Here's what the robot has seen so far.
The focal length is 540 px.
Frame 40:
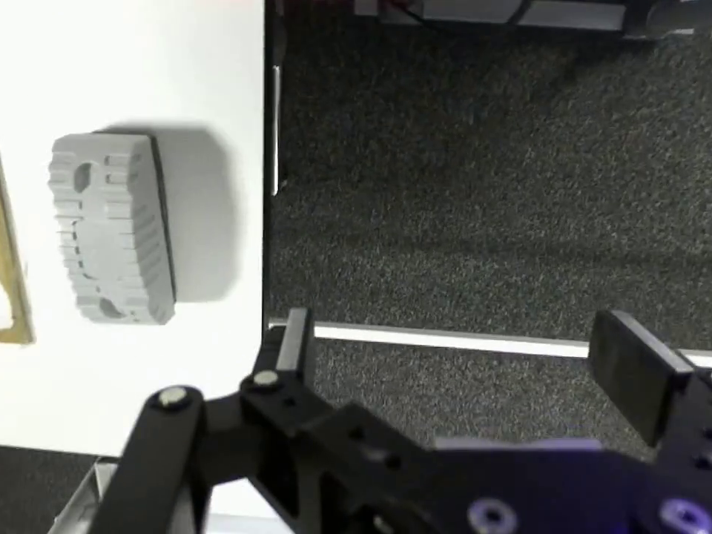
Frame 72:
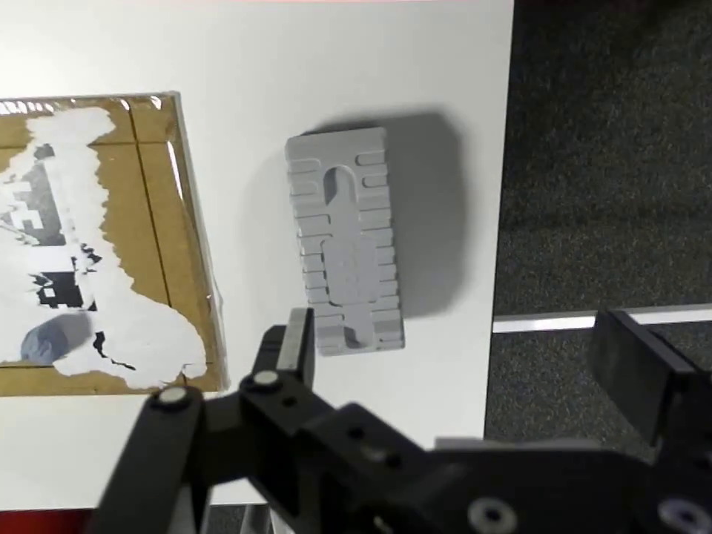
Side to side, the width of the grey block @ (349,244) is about 49 mm.
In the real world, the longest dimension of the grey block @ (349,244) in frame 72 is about 123 mm.
